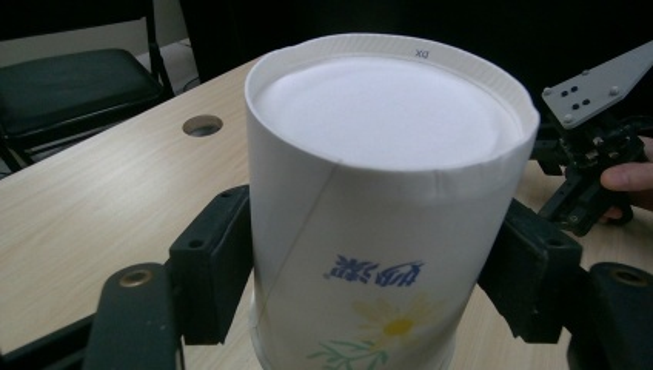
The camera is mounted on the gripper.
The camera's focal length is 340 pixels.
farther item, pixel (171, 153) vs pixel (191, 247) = pixel (171, 153)
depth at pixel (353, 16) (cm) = 100
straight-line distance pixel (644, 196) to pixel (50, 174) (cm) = 58
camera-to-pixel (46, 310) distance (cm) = 25
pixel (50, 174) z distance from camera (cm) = 35
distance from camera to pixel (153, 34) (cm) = 91
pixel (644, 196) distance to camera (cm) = 31
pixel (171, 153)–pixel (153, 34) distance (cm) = 72
